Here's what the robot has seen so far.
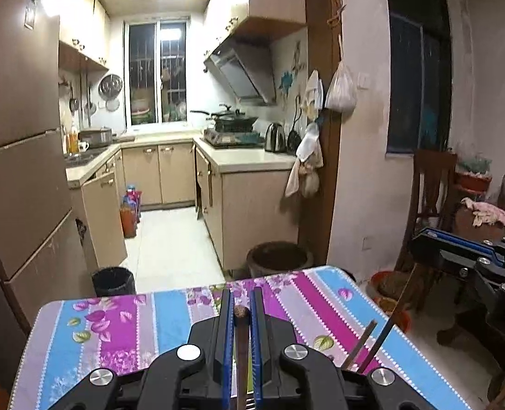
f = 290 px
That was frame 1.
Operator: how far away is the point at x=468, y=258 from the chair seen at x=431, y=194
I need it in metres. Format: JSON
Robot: {"value_m": 1.98}
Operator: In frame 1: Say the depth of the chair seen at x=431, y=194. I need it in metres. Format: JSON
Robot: {"value_m": 1.74}
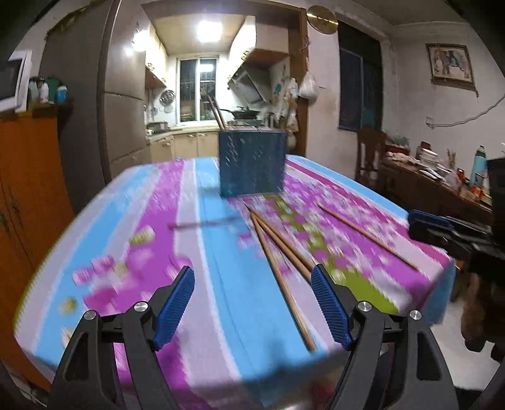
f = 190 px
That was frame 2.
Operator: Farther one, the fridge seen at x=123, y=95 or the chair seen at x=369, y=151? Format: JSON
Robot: {"value": "chair"}
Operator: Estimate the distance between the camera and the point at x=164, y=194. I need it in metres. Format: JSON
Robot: {"value_m": 0.43}
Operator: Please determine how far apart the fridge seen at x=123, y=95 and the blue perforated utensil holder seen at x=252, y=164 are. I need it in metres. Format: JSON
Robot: {"value_m": 0.96}
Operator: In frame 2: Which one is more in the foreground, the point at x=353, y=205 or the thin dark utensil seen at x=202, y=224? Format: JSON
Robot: {"value": "thin dark utensil seen at x=202, y=224"}
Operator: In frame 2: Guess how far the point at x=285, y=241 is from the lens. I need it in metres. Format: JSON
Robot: {"value_m": 0.27}
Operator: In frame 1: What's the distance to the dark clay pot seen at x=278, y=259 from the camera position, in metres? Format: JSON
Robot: {"value_m": 1.79}
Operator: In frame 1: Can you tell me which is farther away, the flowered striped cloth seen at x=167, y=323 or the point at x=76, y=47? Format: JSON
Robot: {"value": "point at x=76, y=47"}
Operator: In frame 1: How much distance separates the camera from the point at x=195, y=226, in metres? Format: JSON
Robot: {"value_m": 2.74}
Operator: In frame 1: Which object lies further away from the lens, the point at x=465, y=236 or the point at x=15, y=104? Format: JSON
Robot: {"value": "point at x=465, y=236"}
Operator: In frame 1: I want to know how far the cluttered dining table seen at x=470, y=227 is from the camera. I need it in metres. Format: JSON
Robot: {"value_m": 1.00}
